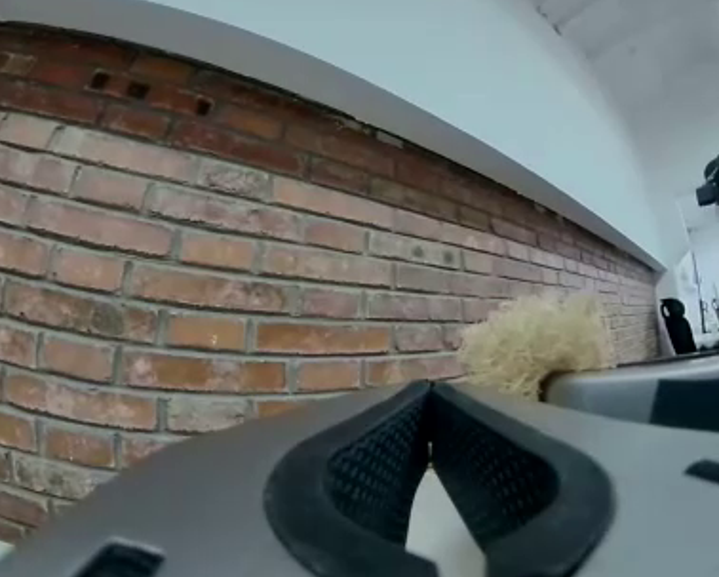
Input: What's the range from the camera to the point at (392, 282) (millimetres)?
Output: It's about 561 millimetres away.
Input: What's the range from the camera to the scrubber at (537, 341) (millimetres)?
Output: It's about 96 millimetres away.
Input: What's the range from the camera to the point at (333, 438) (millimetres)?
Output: It's about 75 millimetres away.
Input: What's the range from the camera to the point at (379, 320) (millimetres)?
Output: It's about 538 millimetres away.
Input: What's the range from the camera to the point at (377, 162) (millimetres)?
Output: It's about 572 millimetres away.
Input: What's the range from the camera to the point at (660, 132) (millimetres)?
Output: It's about 1592 millimetres away.
